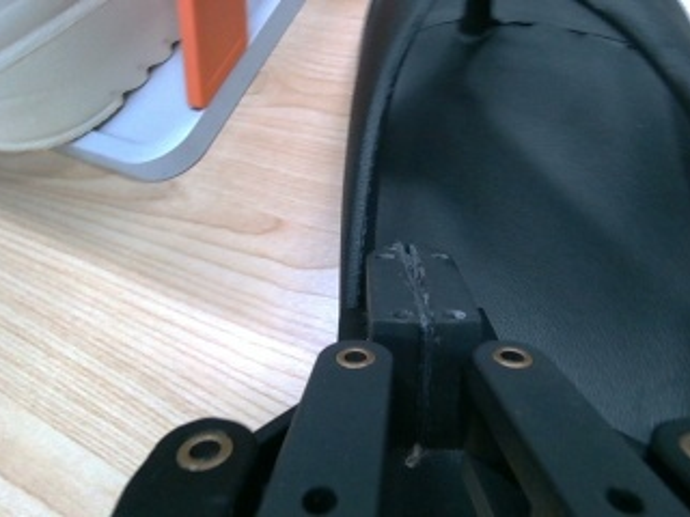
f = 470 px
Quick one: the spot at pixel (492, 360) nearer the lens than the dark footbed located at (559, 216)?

yes

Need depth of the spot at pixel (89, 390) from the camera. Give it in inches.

6 in

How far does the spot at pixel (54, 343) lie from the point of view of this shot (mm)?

175 mm

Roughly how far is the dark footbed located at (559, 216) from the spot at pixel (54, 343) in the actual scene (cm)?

18 cm

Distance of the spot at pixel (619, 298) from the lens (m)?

0.12 m

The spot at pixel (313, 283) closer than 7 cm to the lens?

no

